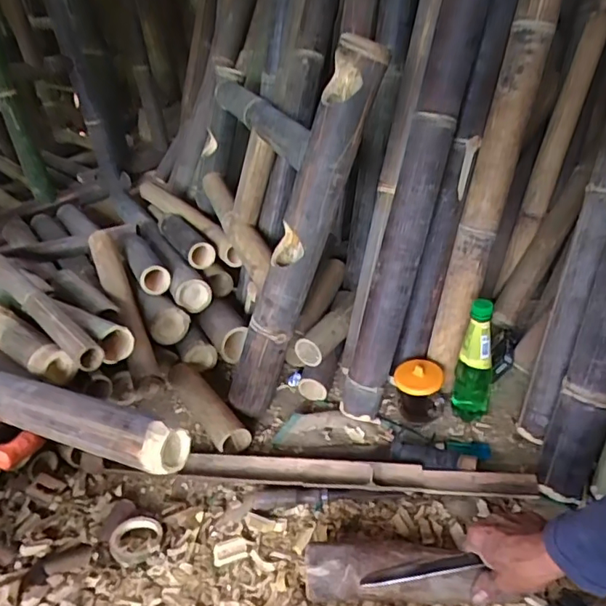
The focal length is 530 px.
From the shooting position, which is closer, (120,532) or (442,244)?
(120,532)

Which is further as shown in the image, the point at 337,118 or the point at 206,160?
the point at 206,160

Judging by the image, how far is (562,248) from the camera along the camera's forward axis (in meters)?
1.066

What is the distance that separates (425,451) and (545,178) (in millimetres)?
627

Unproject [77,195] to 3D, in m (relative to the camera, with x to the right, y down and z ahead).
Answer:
(-0.761, -0.364, 1.803)

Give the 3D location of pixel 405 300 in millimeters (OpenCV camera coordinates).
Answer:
(158, -4, 829)

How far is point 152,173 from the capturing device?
206.7 centimetres

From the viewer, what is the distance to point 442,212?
84.1cm

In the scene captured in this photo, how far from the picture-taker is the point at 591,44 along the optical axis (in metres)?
1.055

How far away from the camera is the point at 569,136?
1.068m

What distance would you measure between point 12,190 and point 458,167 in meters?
1.798

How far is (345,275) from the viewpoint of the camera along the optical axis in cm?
116.7

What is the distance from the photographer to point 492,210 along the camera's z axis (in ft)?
2.671

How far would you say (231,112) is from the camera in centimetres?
123.0

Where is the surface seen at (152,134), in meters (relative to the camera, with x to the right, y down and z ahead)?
(-0.629, -0.705, 2.241)

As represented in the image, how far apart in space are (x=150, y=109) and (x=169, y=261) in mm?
1222

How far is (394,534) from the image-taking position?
0.727 meters

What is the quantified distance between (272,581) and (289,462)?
17.5 centimetres

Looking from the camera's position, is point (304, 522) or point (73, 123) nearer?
point (304, 522)

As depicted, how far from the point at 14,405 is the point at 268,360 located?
37.1 centimetres

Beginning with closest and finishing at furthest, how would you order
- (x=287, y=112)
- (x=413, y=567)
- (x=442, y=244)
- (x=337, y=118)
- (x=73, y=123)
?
(x=413, y=567) → (x=337, y=118) → (x=442, y=244) → (x=287, y=112) → (x=73, y=123)

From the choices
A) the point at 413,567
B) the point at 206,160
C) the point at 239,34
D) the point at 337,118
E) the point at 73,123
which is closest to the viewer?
the point at 413,567

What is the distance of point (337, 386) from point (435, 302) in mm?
244
